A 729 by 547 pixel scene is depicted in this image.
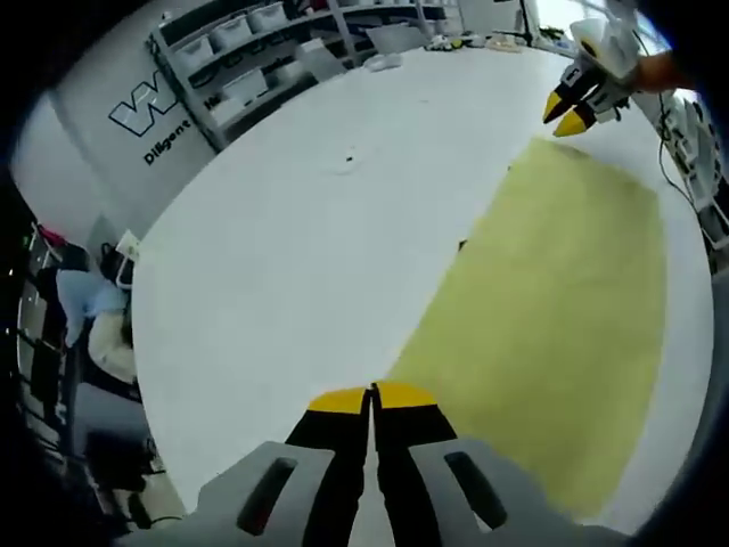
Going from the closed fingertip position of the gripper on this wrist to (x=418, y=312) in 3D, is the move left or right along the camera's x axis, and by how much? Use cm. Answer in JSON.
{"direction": "right", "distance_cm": 3.9}

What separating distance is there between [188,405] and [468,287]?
30.6cm

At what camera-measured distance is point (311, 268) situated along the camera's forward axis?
22.8 cm

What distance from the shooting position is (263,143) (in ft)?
1.615

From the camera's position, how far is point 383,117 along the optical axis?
37.3 cm

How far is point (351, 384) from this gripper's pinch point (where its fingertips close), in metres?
0.049

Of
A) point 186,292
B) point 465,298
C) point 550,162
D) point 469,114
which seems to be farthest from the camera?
point 469,114

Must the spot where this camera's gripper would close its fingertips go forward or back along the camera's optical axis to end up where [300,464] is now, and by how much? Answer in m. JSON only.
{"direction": "back", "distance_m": 0.074}

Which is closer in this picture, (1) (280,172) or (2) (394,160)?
(2) (394,160)

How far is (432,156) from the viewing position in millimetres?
271

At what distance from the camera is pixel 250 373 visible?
187mm

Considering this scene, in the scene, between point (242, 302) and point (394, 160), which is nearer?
point (242, 302)

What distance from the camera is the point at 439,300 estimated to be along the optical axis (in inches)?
6.68

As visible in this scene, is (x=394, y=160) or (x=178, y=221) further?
(x=178, y=221)

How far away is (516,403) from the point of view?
0.116 metres

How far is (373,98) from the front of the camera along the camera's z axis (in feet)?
1.488

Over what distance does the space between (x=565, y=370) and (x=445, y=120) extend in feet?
1.219

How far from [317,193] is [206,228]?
228 mm

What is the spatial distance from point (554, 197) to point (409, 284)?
178mm

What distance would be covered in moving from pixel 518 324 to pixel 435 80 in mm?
616

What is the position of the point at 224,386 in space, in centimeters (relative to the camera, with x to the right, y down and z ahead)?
(-14.0, 11.0, 18.5)

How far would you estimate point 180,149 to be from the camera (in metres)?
1.472

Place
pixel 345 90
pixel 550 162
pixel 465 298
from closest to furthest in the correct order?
pixel 465 298
pixel 550 162
pixel 345 90

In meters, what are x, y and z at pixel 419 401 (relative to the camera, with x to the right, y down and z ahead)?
(0.020, 0.051, 0.085)

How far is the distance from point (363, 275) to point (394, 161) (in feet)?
0.549

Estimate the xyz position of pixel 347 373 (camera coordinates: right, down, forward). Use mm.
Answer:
(-16, 73, 167)

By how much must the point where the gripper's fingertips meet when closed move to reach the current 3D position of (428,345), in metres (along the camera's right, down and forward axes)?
(0.042, -0.001, 0.030)
